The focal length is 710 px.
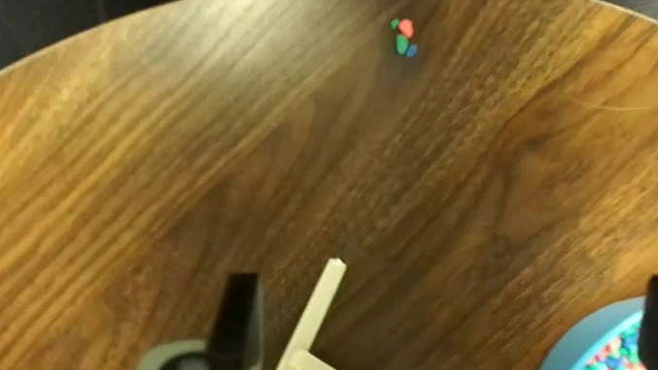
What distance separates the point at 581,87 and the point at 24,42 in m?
1.157

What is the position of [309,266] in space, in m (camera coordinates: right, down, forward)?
(-0.009, 0.040, 0.343)

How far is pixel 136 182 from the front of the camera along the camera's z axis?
1.058 feet

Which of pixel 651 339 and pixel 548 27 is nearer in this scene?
pixel 651 339

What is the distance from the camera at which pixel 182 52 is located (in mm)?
315

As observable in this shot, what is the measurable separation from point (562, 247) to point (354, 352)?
0.119 meters

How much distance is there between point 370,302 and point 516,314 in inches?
3.06

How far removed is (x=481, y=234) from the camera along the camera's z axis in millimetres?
354

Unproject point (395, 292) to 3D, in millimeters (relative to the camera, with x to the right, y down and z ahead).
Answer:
(33, 54, 352)

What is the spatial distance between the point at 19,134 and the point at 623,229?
0.295m

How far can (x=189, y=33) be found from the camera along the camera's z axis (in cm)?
31.4

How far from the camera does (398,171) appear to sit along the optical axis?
1.119ft

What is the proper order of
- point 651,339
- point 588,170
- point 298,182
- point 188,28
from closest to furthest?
1. point 651,339
2. point 188,28
3. point 298,182
4. point 588,170

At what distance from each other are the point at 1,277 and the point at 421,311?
20.1 centimetres

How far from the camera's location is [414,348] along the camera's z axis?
1.179 ft

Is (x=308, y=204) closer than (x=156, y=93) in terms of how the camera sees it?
No

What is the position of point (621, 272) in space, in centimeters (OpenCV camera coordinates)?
(15.2, 4.6, 37.0)

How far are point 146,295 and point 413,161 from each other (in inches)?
5.59

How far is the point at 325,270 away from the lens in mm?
343

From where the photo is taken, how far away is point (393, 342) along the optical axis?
35.7 centimetres

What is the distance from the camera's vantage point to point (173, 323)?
1.105ft

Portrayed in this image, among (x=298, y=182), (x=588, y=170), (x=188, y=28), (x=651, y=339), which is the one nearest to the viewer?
(x=651, y=339)

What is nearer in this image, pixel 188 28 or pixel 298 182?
pixel 188 28
